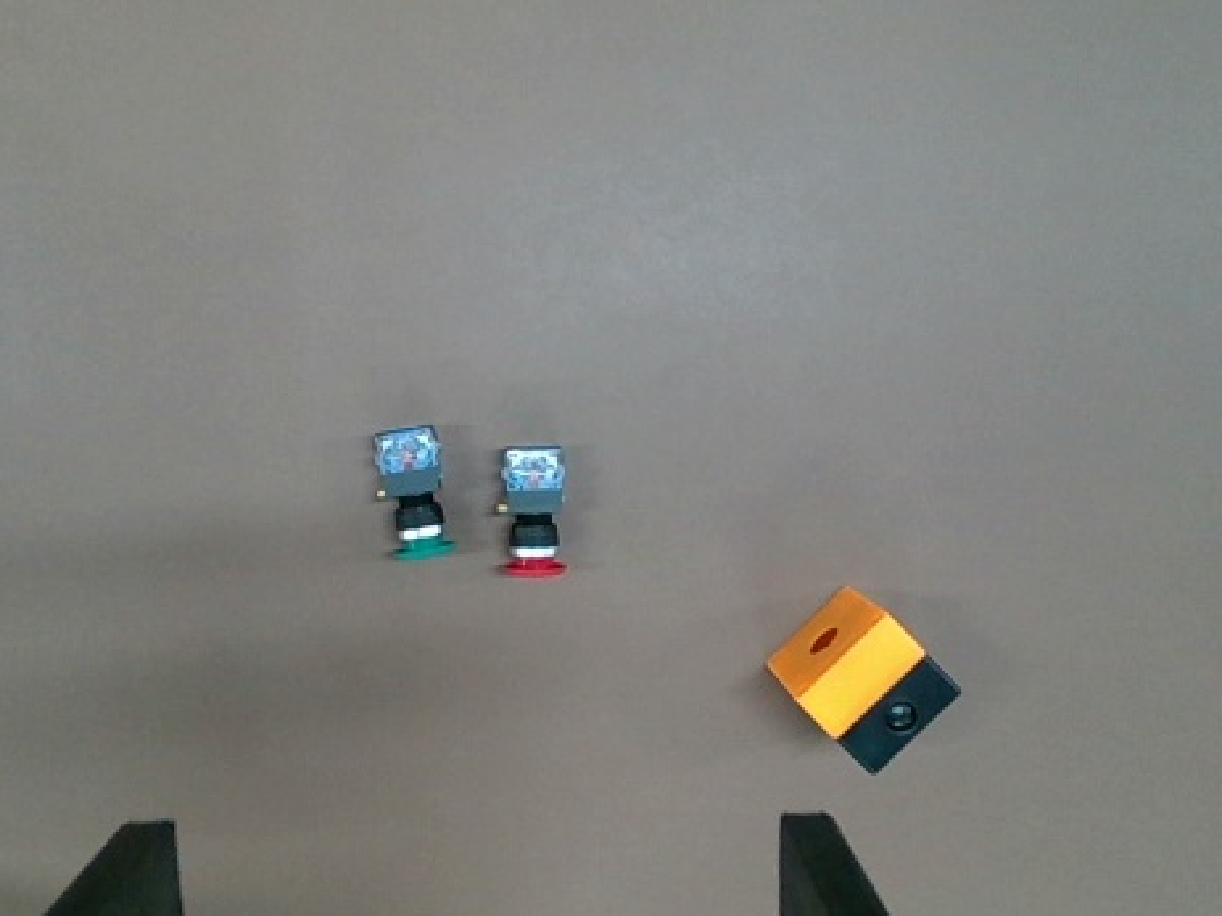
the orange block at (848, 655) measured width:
7 cm
